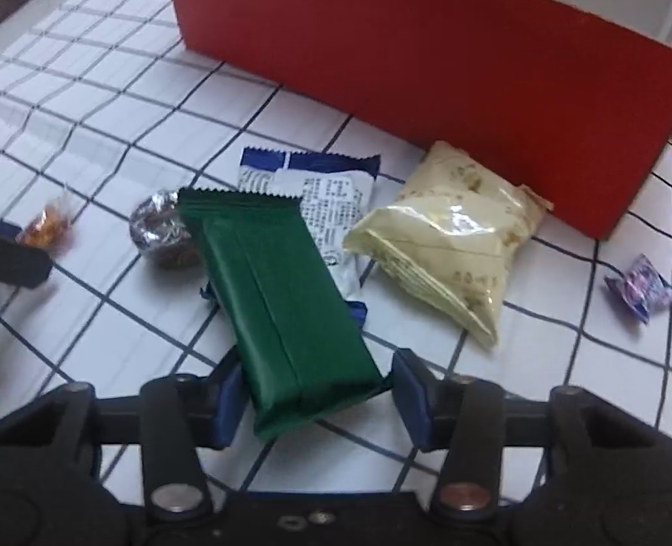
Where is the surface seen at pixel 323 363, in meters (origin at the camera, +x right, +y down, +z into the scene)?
(-0.003, 0.025, 0.133)

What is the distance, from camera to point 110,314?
0.644ft

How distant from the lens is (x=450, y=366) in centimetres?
18.5

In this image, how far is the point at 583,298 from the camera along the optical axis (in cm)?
19.8

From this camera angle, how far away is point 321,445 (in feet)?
0.557

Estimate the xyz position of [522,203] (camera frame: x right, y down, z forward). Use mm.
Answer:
(75, -27, 186)

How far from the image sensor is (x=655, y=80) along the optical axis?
0.134m

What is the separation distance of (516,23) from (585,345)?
0.435ft

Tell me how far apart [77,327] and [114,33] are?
24.5 cm

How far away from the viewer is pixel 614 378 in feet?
0.588

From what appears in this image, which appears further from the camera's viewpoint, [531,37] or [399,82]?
[399,82]

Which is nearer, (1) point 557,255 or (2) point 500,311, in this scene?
(2) point 500,311

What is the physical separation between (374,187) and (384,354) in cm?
8.4

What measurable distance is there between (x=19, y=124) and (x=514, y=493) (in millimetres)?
343

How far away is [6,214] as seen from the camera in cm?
22.4

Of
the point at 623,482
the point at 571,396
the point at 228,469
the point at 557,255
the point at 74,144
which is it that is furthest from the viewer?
the point at 74,144

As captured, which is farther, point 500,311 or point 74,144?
point 74,144

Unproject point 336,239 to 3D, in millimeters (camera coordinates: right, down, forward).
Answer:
(0, -14, 196)

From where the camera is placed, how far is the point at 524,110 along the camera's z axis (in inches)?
7.16

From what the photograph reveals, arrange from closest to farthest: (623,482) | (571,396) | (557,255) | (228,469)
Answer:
(623,482), (571,396), (228,469), (557,255)

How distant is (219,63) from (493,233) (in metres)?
0.209

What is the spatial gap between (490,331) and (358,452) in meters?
0.066

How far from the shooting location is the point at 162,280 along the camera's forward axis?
0.205 m
